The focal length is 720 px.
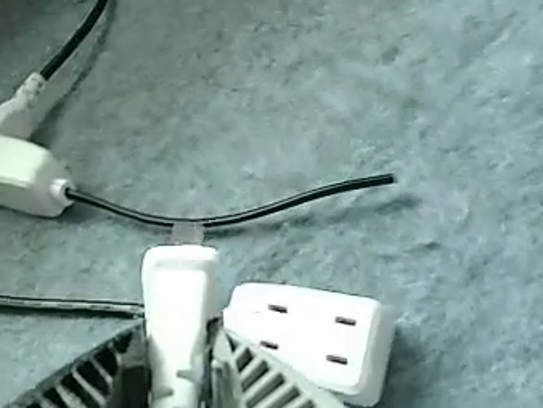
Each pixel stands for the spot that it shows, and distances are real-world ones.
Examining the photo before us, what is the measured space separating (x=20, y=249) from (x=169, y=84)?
0.096 meters

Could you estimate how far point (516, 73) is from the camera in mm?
271

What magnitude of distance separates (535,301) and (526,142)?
0.057 meters

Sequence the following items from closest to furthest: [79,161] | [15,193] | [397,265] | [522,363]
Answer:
1. [522,363]
2. [397,265]
3. [15,193]
4. [79,161]

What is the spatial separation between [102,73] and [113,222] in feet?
0.272

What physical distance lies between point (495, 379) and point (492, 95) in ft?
0.337

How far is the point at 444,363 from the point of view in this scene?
0.743 ft

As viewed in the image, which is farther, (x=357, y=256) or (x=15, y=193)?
(x=15, y=193)

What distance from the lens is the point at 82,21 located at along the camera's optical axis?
0.351 m

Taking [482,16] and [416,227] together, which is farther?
[482,16]

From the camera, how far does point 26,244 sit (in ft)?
0.954

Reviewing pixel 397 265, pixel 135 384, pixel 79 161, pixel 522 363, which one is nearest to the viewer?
pixel 135 384

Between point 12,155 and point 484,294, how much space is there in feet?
0.594

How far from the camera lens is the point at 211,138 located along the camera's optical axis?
293 mm

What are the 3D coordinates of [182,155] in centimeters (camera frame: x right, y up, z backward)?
(-3.6, 2.0, -29.2)

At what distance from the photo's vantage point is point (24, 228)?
29.5 cm

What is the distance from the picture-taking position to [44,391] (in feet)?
0.340

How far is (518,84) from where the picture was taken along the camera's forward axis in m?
0.269

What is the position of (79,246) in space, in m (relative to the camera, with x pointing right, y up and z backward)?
(-0.077, -0.017, -0.283)

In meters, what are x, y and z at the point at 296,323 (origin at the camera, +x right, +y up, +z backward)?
(0.008, -0.036, -0.221)

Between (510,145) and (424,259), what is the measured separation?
0.164 feet

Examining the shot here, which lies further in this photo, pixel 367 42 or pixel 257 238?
pixel 367 42

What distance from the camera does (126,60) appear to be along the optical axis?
33.0 centimetres
